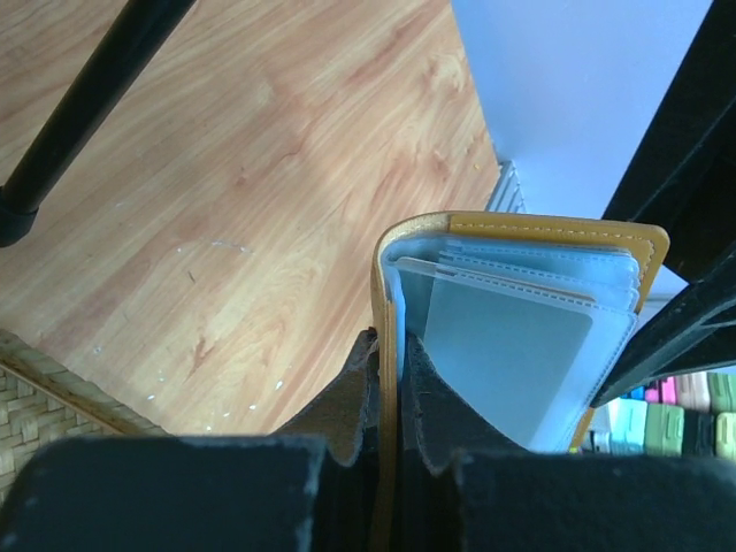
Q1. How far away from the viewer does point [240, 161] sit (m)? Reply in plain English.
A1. I'd estimate 0.325 metres.

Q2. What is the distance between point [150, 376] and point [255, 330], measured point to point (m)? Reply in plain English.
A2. Best guess: 0.077 metres.

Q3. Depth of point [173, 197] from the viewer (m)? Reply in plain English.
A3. Around 0.286 metres.

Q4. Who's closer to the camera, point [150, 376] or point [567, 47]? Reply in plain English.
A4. Point [150, 376] is in front.

